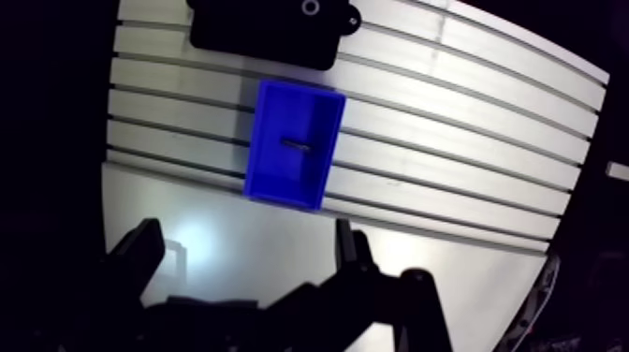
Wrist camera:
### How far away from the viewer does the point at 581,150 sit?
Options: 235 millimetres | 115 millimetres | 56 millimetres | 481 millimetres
481 millimetres

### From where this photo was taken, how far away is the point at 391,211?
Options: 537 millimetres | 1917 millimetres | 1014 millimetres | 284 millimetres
537 millimetres

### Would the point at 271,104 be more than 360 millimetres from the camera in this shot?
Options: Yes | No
Yes

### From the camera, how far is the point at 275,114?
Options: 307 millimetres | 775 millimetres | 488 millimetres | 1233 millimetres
488 millimetres

